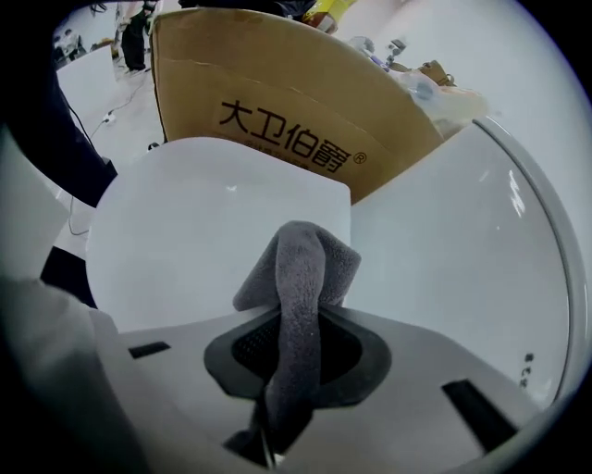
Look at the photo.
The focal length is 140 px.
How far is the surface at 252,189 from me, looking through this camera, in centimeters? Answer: 21.5 cm
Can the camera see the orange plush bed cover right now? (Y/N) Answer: N
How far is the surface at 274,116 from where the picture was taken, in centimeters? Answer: 24.7 cm
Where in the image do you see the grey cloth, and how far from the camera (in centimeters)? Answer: 302,265, 9.7 cm
